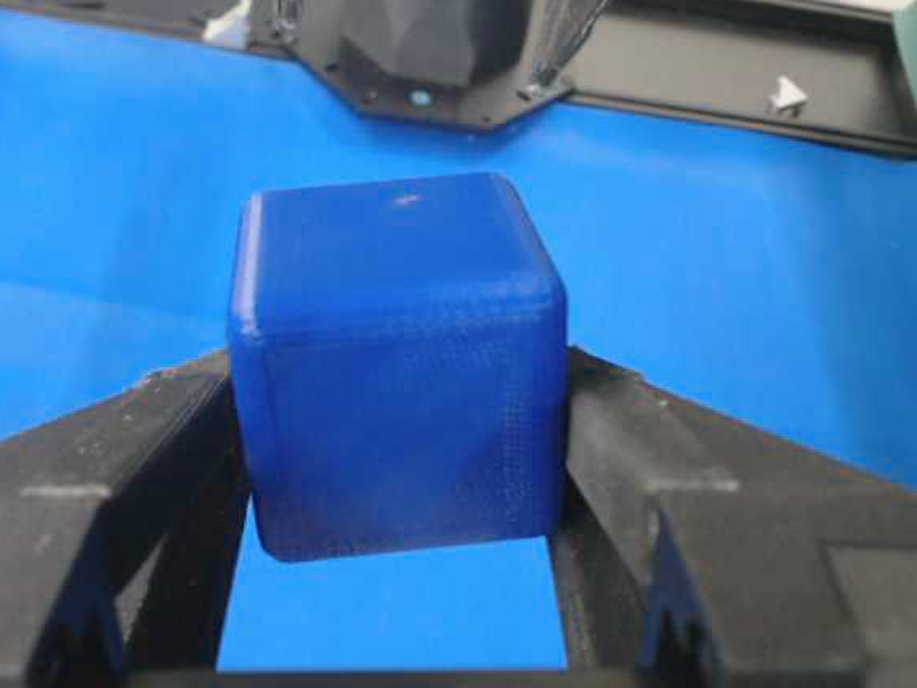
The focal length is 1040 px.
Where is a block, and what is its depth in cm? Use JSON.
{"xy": [396, 360], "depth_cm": 11.4}
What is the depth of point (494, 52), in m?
0.65
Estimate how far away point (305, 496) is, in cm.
12.2
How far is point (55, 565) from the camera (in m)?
0.08
